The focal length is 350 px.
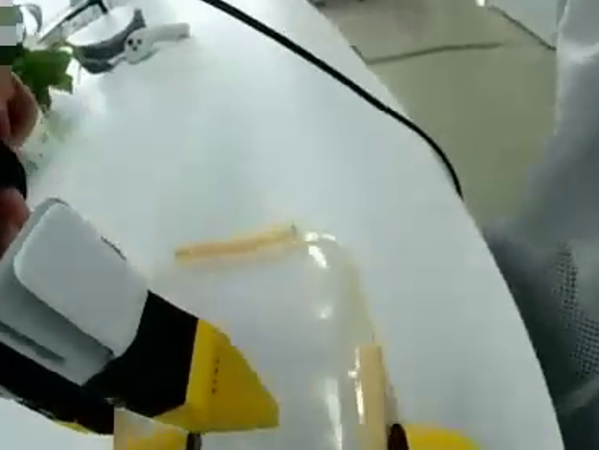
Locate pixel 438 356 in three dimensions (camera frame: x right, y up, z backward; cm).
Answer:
(8.0, -7.2, -17.5)

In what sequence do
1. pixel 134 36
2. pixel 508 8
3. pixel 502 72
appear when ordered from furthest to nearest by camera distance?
1. pixel 508 8
2. pixel 502 72
3. pixel 134 36

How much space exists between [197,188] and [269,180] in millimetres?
69

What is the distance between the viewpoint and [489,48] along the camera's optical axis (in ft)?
5.515

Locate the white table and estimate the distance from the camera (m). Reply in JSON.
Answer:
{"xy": [235, 137], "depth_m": 0.330}

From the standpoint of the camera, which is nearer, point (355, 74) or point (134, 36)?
point (355, 74)

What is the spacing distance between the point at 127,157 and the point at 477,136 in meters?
1.363

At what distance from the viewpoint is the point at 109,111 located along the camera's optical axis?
1.542 ft

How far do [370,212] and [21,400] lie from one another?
0.762ft

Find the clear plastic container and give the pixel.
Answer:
(292, 413)

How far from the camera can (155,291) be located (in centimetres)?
24.8

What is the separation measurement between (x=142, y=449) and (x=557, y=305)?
231 millimetres

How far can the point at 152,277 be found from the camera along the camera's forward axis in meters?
0.256

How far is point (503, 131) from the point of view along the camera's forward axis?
1.289 metres

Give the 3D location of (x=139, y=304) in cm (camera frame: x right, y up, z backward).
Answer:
(-3.2, -1.5, -6.3)

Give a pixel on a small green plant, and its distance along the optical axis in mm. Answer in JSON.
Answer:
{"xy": [44, 74], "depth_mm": 408}

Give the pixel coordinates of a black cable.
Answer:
[298, 48]

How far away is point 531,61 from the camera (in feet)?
5.119

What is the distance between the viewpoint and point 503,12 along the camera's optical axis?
1940 millimetres

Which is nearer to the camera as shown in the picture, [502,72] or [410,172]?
[410,172]

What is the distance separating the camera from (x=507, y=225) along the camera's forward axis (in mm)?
208
